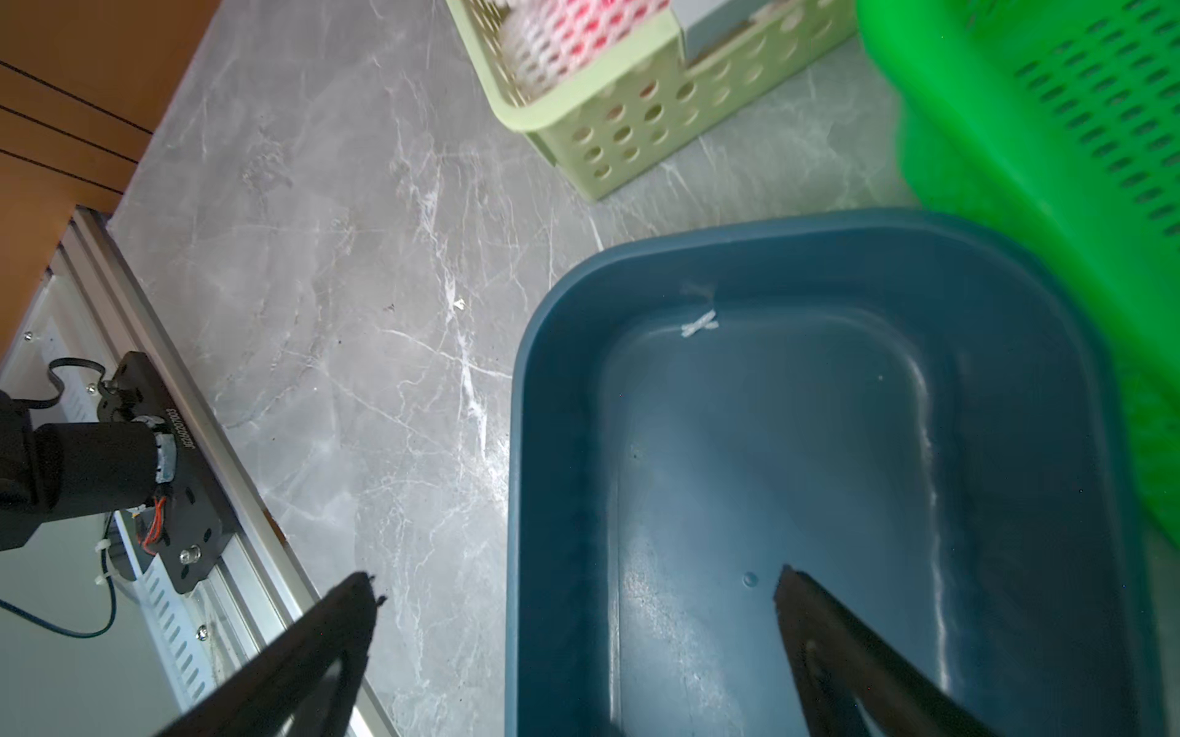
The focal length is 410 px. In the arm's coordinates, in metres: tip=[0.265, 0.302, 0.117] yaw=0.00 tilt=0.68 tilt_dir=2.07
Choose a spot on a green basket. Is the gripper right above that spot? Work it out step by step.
Green basket: pixel (1067, 193)
Spot straight below the gripper: (663, 503)
Error right in the picture ≈ 0.109 m
Error up in the picture ≈ 0.088 m
Picture right, in the arm's axes = (cos(yaw), sin(yaw)) = (cos(0.00), sin(0.00)) = (1.000, 0.000)
Picture up, in the arm's axes = (-sin(yaw), cos(yaw)) = (0.000, 1.000)
Move = error right × picture right + error up × picture up = 0.109 × (1.000, 0.000) + 0.088 × (0.000, 1.000) = (0.109, 0.088) m
Goal = tip + move = (0.265, 0.302) + (0.109, 0.088) = (0.374, 0.390) m
Length of the move = √(0.109² + 0.088²) = 0.140 m
Lined up (within 0.02 m)? 0.140 ≥ 0.02, so no
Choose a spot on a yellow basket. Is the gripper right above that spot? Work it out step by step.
Yellow basket: pixel (633, 105)
Spot straight below the gripper: (663, 503)
Error right in the picture ≈ -0.001 m
Error up in the picture ≈ 0.156 m
Picture right, in the arm's axes = (cos(yaw), sin(yaw)) = (cos(0.00), sin(0.00)) = (1.000, 0.000)
Picture up, in the arm's axes = (-sin(yaw), cos(yaw)) = (0.000, 1.000)
Move = error right × picture right + error up × picture up = -0.001 × (1.000, 0.000) + 0.156 × (0.000, 1.000) = (-0.001, 0.156) m
Goal = tip + move = (0.265, 0.302) + (-0.001, 0.156) = (0.264, 0.458) m
Length of the move = √((-0.001)² + 0.156²) = 0.156 m
Lined up (within 0.02 m)? 0.156 ≥ 0.02, so no
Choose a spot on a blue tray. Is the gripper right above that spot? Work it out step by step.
Blue tray: pixel (879, 436)
Spot straight below the gripper: (663, 503)
Error right in the picture ≈ 0.088 m
Error up in the picture ≈ 0.031 m
Picture right, in the arm's axes = (cos(yaw), sin(yaw)) = (cos(0.00), sin(0.00)) = (1.000, 0.000)
Picture up, in the arm's axes = (-sin(yaw), cos(yaw)) = (0.000, 1.000)
Move = error right × picture right + error up × picture up = 0.088 × (1.000, 0.000) + 0.031 × (0.000, 1.000) = (0.088, 0.031) m
Goal = tip + move = (0.265, 0.302) + (0.088, 0.031) = (0.353, 0.333) m
Length of the move = √(0.088² + 0.031²) = 0.093 m
Lined up (within 0.02 m)? 0.093 ≥ 0.02, so no
